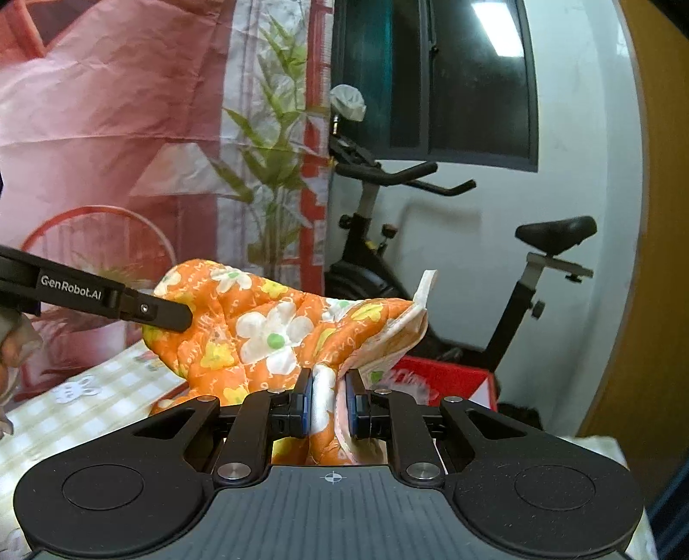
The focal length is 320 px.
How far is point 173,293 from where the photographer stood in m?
0.205

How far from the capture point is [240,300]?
0.217 metres

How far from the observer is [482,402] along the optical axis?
32.0cm

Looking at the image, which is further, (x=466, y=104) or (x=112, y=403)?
(x=466, y=104)

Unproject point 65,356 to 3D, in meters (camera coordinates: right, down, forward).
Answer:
(-0.560, 0.115, 0.501)

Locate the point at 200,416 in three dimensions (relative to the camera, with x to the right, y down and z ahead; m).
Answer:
(-0.034, 0.030, 0.076)

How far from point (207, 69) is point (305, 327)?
743mm

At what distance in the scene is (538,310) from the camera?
2.488 ft

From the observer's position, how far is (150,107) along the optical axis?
0.515 metres

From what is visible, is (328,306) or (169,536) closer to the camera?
(169,536)

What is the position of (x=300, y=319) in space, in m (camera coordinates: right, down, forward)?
(-0.018, 0.011, 0.191)

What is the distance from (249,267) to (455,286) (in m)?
0.779

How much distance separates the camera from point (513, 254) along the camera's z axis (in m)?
1.021

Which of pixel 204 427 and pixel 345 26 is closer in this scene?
pixel 204 427

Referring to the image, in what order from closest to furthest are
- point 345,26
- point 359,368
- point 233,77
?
point 359,368, point 233,77, point 345,26

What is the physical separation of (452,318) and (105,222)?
3.899ft

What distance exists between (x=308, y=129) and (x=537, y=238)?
0.720 meters

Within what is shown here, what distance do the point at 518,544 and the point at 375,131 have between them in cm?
167.3

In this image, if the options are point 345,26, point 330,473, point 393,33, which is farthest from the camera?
point 345,26

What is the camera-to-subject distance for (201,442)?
0.070m

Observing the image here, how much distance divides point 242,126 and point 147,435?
81.9 centimetres

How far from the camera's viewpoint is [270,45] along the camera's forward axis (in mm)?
672

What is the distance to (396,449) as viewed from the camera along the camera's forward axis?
64mm
